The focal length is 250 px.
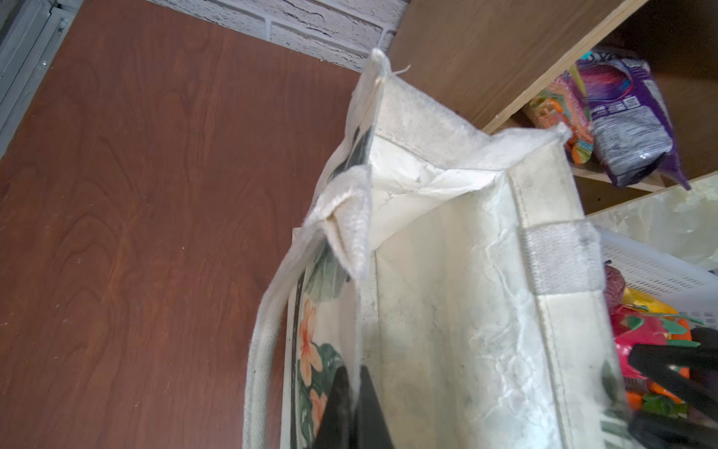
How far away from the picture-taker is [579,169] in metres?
0.279

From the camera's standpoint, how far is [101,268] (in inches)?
10.41

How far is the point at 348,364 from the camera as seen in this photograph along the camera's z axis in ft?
0.266

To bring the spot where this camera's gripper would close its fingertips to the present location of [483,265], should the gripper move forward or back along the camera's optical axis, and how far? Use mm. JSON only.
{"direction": "forward", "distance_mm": 72}

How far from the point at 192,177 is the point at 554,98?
15.01 inches

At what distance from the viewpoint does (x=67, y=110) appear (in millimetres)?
296

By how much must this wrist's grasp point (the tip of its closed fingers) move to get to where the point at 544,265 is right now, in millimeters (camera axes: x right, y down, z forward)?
(115, -34, 56)

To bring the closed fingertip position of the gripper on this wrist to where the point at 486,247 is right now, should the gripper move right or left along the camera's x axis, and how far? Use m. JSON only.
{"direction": "right", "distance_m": 0.089}

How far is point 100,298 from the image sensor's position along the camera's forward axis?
0.257 meters

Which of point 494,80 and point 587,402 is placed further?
point 494,80

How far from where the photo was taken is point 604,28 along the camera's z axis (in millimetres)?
138

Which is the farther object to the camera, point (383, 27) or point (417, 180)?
point (383, 27)

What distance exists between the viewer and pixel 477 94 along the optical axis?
220mm

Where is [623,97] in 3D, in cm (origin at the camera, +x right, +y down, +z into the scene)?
(29.7, -14.0, 27.6)

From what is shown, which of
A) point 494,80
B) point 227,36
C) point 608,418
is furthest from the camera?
point 227,36

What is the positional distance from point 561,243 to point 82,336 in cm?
40.8

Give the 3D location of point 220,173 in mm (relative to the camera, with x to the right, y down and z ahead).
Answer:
(-172, -74, 330)

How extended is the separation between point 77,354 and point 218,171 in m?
0.223

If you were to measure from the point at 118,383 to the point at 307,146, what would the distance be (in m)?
0.333

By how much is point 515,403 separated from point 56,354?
383 millimetres

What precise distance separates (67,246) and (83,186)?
0.063 meters

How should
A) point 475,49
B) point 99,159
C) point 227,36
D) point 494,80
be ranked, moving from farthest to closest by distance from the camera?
point 227,36 → point 99,159 → point 475,49 → point 494,80

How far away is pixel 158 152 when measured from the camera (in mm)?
314

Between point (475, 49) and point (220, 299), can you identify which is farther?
point (220, 299)

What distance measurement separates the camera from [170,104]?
0.335 meters

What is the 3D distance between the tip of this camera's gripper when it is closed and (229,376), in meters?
0.239

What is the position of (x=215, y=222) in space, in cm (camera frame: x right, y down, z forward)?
(-16.9, -1.3, 31.1)
